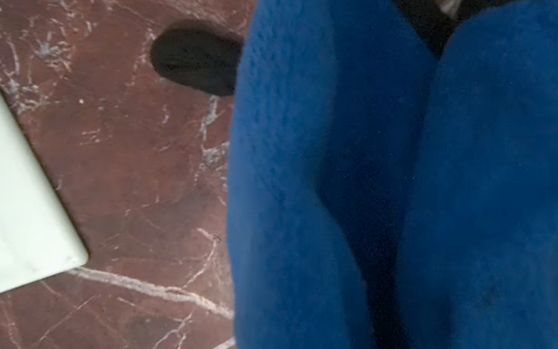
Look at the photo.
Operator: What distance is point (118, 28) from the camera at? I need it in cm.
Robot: Roughly 16.7 centimetres from the viewpoint.
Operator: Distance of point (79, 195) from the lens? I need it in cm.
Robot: It's about 19.2 centimetres away.
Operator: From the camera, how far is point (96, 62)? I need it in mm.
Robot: It's roughly 174 millimetres from the lens.
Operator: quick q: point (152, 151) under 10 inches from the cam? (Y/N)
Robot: Y.
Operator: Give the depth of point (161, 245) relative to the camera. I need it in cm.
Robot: I'd say 18.7 centimetres.
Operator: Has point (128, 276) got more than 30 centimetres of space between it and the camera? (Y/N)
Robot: N.
